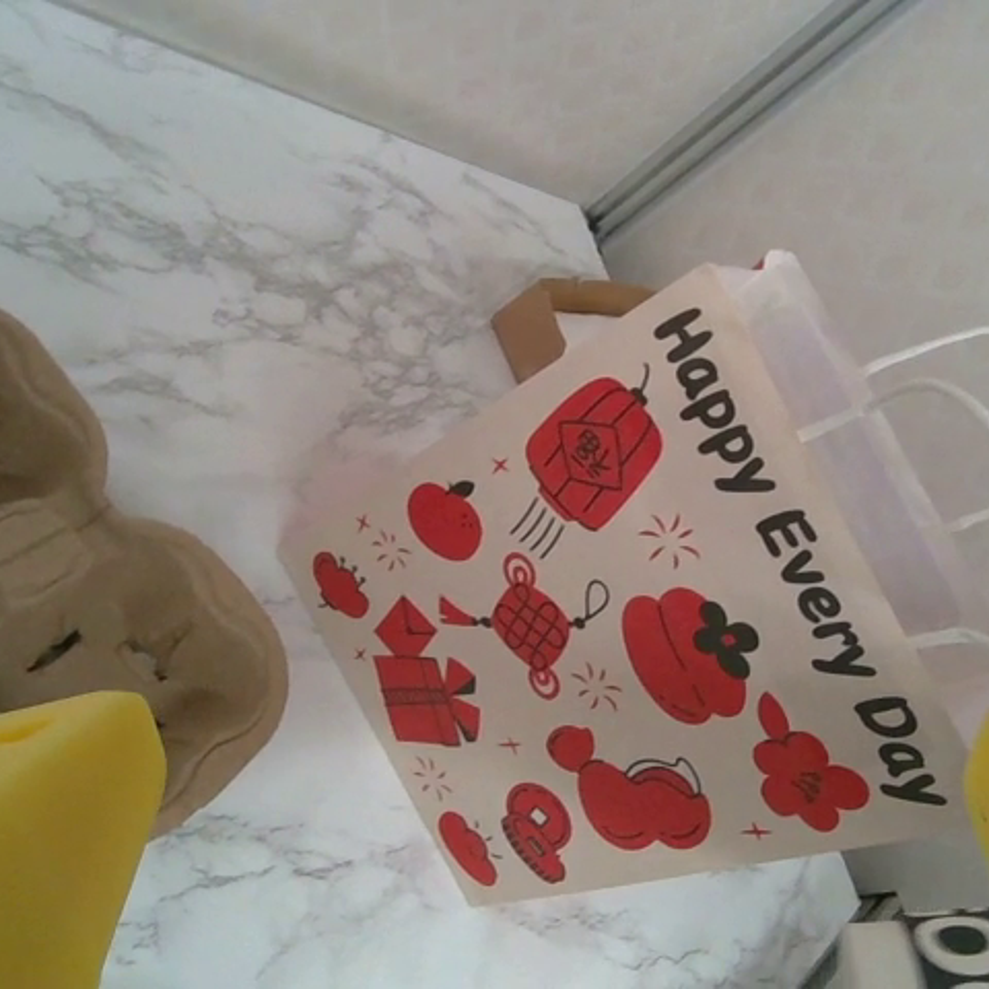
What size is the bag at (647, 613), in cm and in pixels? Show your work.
Real size ≈ 20.6 cm
Opposite edges: (524, 385), (779, 858)
Size in pixels = √((779 − 524)² + (858 − 385)²) = 537 px
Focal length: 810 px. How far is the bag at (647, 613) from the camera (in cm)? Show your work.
Distance = focal length × real size / size in pixels = 810 × 20.6 / 537 = 31.1 cm
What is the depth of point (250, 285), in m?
0.473
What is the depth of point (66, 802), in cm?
7.9
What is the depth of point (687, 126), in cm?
79.9
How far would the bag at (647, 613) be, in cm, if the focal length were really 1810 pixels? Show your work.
Distance = focal length × real size / size in pixels = 1810 × 20.6 / 537 = 69.4 cm
